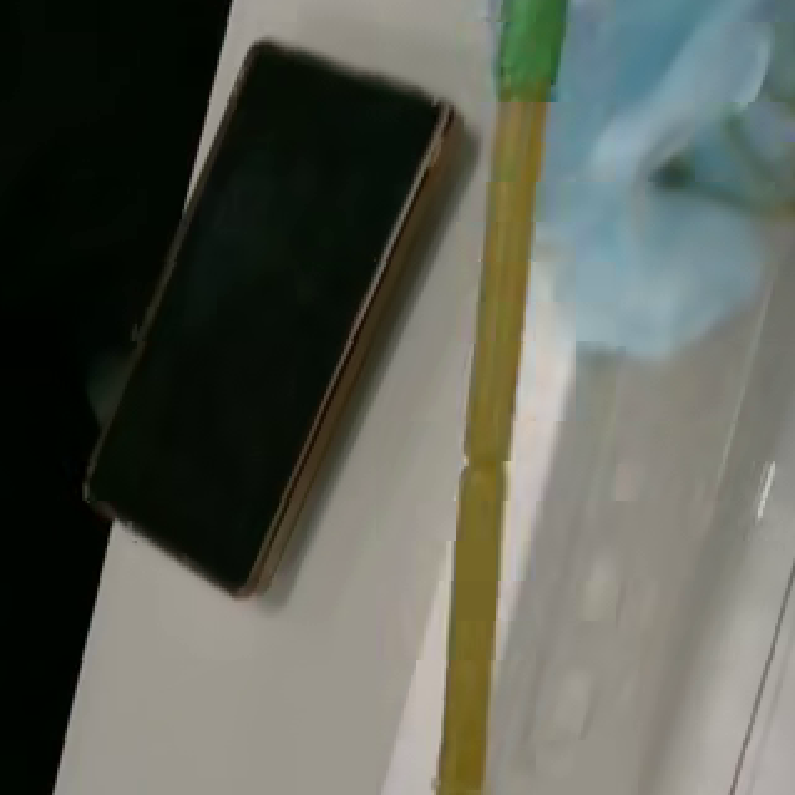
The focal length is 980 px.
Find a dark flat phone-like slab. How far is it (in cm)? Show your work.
Pixel: (267, 352)
Endpoints: (165, 551), (363, 74)
Apparent size = √((363 - 165)² + (551 - 74)²) = 516 px
Actual size ≈ 16.2 cm
Depth = focal length × actual size / apparent size = 980 × 16.2 / 516 = 30.8 cm
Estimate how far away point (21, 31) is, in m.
0.517
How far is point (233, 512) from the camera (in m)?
0.311
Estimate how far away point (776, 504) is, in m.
0.247
